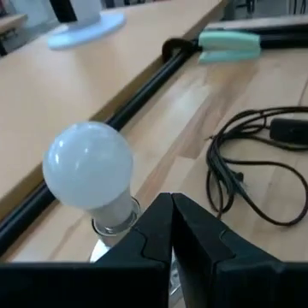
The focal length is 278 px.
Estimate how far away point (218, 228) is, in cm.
7.4
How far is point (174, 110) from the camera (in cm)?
45.5
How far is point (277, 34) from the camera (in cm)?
54.8
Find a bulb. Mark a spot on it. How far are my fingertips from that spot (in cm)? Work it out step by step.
Where the fingertips would meet: at (171, 205), depth ≈ 11.0 cm
Bulb: at (89, 170), depth ≈ 17.4 cm
Ahead = object depth − fingertip depth = 17.4 − 11.0 = 6.4 cm
Right of the fingertips ≈ -4.6 cm
Down from the fingertips ≈ -1.0 cm
Distance = √(ahead² + right² + down²) = √(6.4² + (-4.6)² + (-1.0)²) = 7.9 cm
